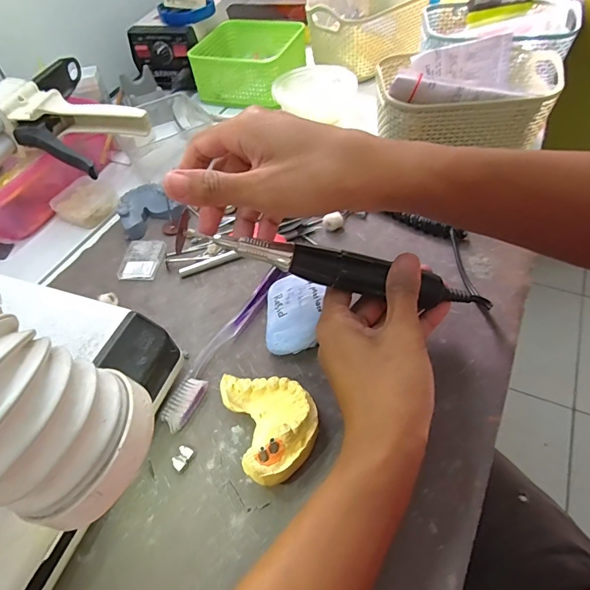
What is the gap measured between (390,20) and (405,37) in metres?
0.031

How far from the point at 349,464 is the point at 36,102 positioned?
0.446m

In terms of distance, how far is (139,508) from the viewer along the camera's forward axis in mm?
260

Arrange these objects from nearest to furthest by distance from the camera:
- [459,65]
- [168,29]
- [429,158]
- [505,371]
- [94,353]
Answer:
[429,158] < [94,353] < [505,371] < [459,65] < [168,29]

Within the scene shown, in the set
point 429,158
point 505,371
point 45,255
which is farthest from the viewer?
point 45,255

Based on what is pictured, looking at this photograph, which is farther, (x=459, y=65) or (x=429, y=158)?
(x=459, y=65)

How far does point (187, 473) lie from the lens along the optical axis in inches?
10.70

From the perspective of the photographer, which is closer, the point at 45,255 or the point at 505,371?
the point at 505,371

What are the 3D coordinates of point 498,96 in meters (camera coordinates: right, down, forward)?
(0.184, -0.180, 0.375)

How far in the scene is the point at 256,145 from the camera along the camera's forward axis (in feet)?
0.781

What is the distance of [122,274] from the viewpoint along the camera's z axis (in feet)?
1.265

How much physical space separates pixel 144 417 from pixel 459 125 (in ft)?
1.233

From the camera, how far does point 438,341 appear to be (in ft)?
1.029

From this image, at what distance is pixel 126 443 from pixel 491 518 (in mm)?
527

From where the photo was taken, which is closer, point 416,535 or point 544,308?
point 416,535

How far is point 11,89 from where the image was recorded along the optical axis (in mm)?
408

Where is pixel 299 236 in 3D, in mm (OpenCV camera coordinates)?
(4, -57, 400)

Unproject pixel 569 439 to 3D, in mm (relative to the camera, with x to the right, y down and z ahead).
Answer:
(697, 367, 1049)

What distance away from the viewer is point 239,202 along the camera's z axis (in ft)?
0.769

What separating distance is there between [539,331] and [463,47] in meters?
0.936

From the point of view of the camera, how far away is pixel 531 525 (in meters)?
0.518

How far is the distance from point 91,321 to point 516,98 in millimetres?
398

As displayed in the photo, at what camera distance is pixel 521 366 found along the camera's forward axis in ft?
3.798
